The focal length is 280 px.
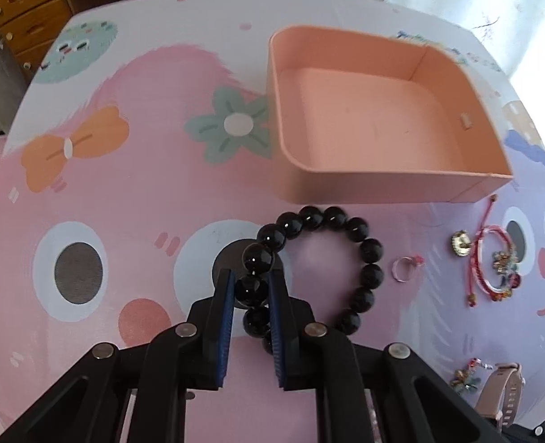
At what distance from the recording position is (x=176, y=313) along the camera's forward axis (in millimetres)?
146

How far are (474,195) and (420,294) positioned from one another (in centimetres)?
8.9

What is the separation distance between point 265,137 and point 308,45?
0.087 m

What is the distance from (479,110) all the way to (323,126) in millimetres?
140

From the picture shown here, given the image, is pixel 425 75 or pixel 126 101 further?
pixel 425 75

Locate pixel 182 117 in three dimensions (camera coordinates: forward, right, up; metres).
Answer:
(0.186, -0.066, 0.077)

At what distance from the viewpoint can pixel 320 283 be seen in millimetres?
160

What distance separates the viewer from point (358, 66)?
207 mm

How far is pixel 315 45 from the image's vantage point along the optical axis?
185 millimetres

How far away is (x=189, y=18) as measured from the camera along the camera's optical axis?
228 millimetres

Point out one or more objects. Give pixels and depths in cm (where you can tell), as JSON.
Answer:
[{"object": "red cord bracelet", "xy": [497, 261]}, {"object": "black bead bracelet", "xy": [367, 252]}, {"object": "empty pink box", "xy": [376, 118], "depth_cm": 20.0}, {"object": "gold charm", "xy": [461, 243], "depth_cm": 17.3}, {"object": "cartoon-printed table", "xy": [134, 198], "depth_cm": 16.4}, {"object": "small ring", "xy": [405, 268]}]

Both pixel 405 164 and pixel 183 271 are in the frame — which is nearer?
pixel 183 271

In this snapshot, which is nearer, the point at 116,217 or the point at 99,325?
the point at 99,325

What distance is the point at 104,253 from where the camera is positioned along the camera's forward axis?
151 mm

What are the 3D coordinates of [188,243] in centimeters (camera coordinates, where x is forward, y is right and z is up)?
(15.9, -5.0, -1.3)

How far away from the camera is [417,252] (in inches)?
6.74

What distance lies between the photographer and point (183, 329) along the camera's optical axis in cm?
7.7

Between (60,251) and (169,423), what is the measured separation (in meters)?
0.161
